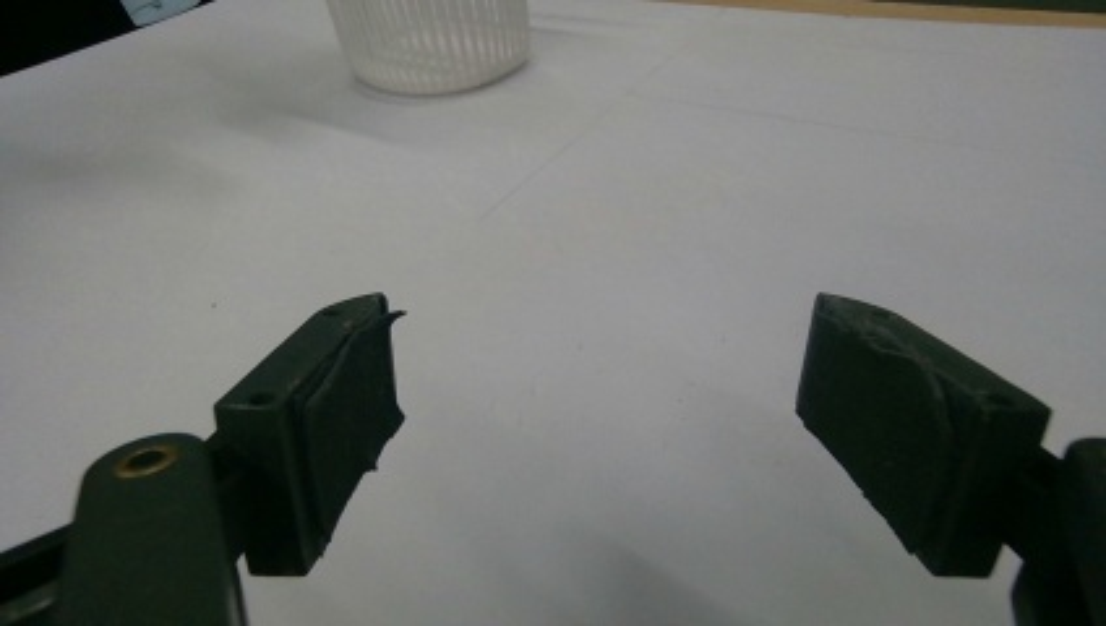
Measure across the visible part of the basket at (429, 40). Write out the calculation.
Physical span ≈ 11.4 cm
Edge pixels: (343, 48), (528, 48)
Span in the image = 528 - 343 = 185 px
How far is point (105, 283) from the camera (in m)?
0.239
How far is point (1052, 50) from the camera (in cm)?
28.8
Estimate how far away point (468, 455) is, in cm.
16.0
